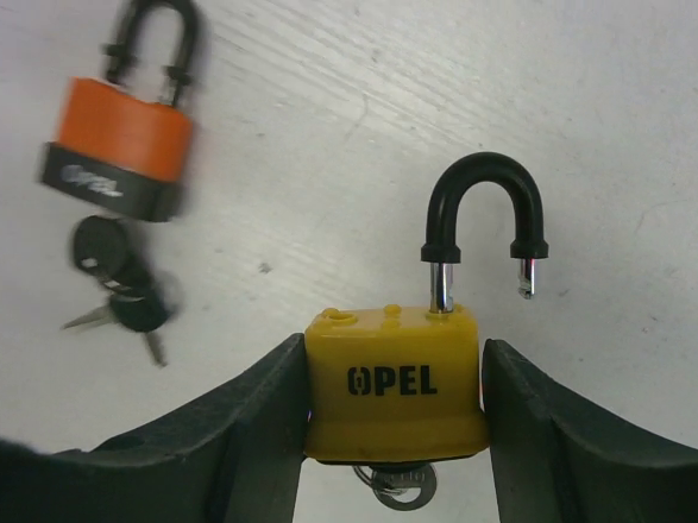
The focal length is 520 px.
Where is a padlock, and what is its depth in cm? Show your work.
Location: (115, 155)
Opposite edges: (71, 89), (185, 114)
Size in the image = √((185 − 71)² + (114 − 89)²) = 117 px
True size ≈ 4.0 cm
Distance from the camera = focal length × true size / size in the image = 520 × 4.0 / 117 = 17.8 cm
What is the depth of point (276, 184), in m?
0.205
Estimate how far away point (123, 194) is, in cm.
18.6
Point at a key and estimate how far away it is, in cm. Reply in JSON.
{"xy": [139, 312], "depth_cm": 20.7}
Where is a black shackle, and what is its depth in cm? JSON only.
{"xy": [483, 167], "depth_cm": 13.2}
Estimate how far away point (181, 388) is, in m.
0.227
